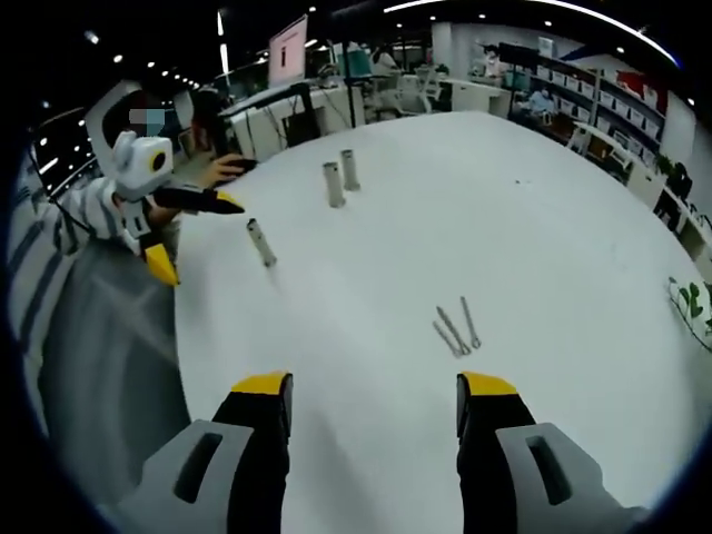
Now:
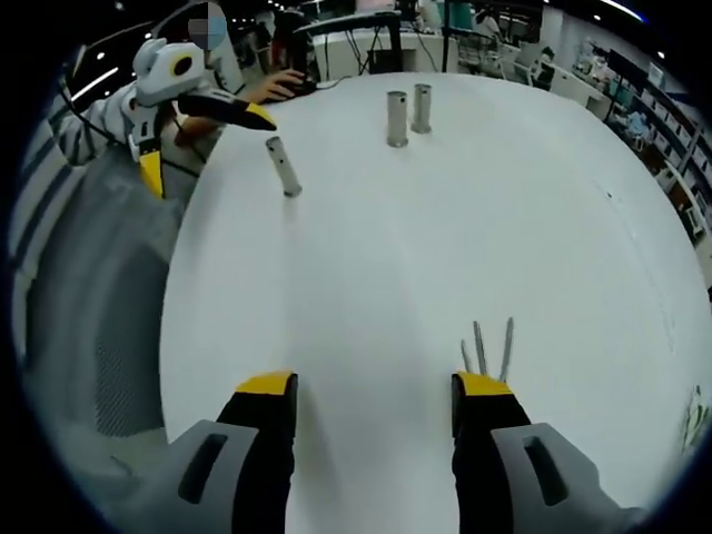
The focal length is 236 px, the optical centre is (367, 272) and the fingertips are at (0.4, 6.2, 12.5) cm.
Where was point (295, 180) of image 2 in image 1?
[270, 252]
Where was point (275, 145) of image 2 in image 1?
[253, 225]
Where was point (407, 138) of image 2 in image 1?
[344, 197]
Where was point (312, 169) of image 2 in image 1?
[279, 239]
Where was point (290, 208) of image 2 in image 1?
[272, 276]
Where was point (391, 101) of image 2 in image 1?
[326, 172]
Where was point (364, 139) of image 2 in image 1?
[310, 205]
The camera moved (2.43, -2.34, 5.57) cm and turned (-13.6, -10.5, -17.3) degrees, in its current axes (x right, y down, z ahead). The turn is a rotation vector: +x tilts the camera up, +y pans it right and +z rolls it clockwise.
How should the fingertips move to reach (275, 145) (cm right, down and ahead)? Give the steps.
Same point in image 1: (253, 225)
Lens distortion: too large to triangulate
Estimated depth: about 16.1 cm
Right of the camera: about -7.4 cm
Down from the camera: about -10.3 cm
Offset = (right, down, depth) - fingertips = (-7.4, -10.3, 16.1) - (0.4, 6.2, 12.5) = (-7.8, -16.5, 3.6) cm
Between the fingers? no
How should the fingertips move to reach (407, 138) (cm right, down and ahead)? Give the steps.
Same point in image 1: (344, 197)
Lens distortion: too large to triangulate
Estimated depth: about 23.8 cm
Right of the camera: about 4.7 cm
Down from the camera: about -15.4 cm
Offset = (right, down, depth) - fingertips = (4.7, -15.4, 23.8) - (0.4, 6.2, 12.5) = (4.3, -21.6, 11.3) cm
Between the fingers? no
